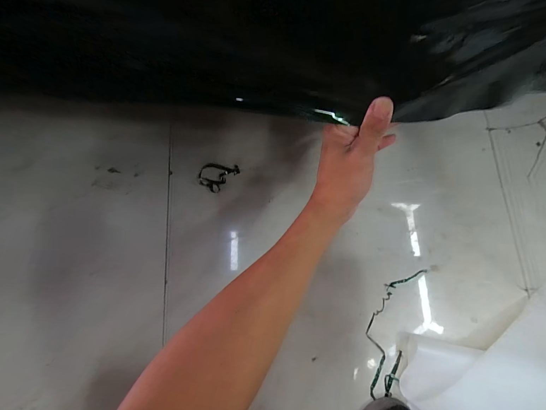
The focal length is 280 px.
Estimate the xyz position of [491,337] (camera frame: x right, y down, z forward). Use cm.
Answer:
(33.3, 20.1, 42.4)

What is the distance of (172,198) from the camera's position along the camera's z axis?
485 millimetres

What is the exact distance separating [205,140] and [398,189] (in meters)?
0.367

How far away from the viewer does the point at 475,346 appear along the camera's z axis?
1.384 ft

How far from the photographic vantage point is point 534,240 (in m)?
0.483

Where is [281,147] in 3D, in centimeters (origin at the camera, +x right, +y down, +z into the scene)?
(1.6, -10.8, 52.1)

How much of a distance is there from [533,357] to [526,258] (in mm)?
153

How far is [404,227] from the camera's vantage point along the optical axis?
1.584ft

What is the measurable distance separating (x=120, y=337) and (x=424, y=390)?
500 mm

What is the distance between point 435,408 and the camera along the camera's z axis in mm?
414

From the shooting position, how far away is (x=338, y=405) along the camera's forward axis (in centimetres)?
42.5

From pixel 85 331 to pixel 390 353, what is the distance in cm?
50.2

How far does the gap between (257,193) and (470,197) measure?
0.383 meters

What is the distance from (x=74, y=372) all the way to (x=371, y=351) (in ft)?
1.562

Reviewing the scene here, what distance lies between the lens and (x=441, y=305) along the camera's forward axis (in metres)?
0.449

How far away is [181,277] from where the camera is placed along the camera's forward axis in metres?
0.452

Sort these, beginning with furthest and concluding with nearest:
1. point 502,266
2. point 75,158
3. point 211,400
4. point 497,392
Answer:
point 75,158, point 502,266, point 497,392, point 211,400

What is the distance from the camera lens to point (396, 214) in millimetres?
486

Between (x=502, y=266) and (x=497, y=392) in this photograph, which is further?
(x=502, y=266)

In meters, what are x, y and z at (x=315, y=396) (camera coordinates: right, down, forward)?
(0.065, 0.294, 0.428)

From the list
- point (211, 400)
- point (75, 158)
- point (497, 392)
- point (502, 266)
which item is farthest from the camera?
point (75, 158)

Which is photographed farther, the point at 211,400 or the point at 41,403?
the point at 41,403

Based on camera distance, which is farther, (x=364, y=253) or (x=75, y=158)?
(x=75, y=158)
